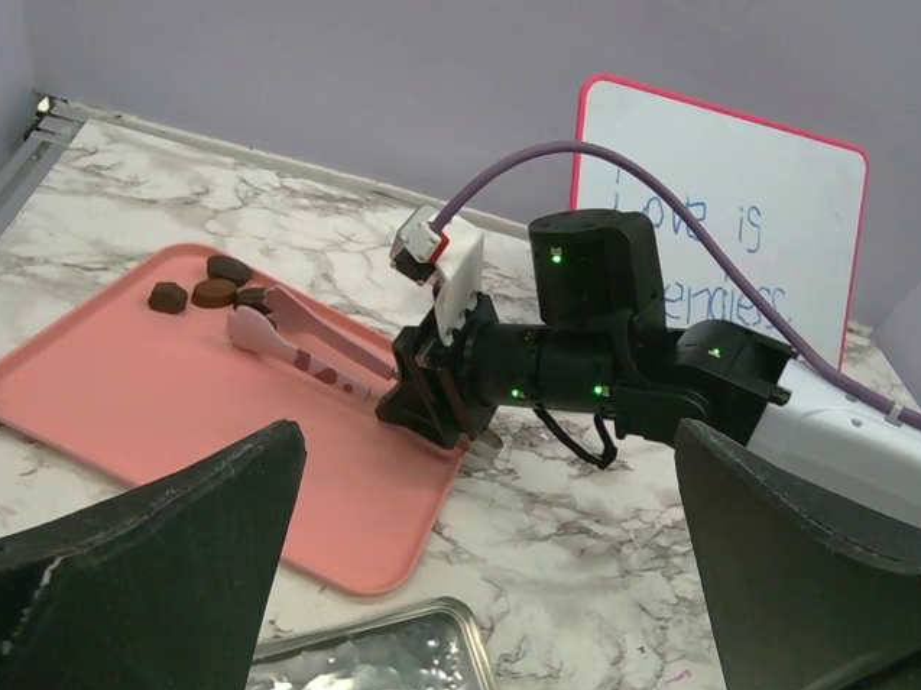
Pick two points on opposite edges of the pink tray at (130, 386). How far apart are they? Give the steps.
True size ≈ 31.1 cm
Edge pixels: (66, 315), (443, 501)
Size in the image = √((443 - 66)² + (501 - 315)²) = 420 px
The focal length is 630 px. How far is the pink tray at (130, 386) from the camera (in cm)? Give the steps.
Depth = focal length × true size / size in the image = 630 × 31.1 / 420 = 46.6 cm
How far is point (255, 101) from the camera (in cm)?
66.9
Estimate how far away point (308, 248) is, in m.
0.620
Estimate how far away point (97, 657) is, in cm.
7.5
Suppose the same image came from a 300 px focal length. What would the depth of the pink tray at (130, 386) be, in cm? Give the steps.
Depth = focal length × true size / size in the image = 300 × 31.1 / 420 = 22.2 cm
